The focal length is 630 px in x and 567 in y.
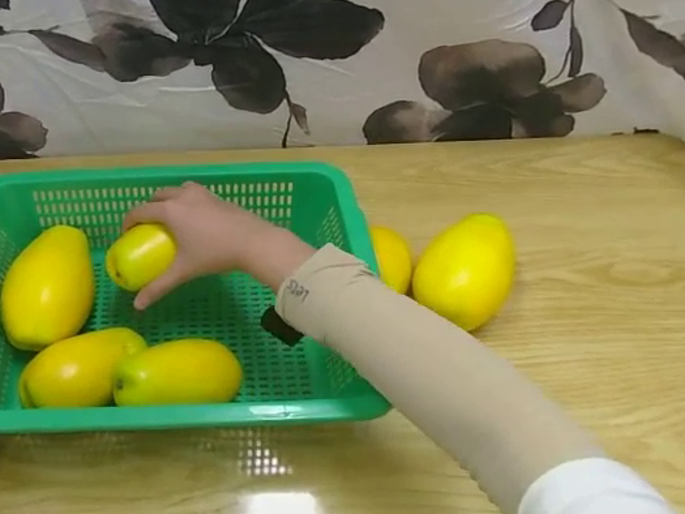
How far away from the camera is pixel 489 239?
2.035ft

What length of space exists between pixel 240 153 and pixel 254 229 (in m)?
0.315

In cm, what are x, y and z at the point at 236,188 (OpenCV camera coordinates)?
(-10.6, -7.6, 63.5)

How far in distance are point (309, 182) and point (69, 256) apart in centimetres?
23.7

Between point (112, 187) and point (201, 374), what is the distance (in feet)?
0.754

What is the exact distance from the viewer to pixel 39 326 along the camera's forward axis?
1.598ft

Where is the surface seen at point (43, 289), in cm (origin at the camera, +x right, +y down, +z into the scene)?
(-25.0, 3.3, 50.3)

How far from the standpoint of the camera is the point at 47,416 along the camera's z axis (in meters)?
0.435

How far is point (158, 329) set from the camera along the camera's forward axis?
57.4cm

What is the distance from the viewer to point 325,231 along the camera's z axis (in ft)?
1.941

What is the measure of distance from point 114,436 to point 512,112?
575mm

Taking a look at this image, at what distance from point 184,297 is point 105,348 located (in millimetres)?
110

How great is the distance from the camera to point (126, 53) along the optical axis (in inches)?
23.78

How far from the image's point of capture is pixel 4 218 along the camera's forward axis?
537 millimetres

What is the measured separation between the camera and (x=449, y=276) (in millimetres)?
596

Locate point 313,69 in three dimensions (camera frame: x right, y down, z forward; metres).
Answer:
(-0.029, -0.221, 0.670)

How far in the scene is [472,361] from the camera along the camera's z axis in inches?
14.79
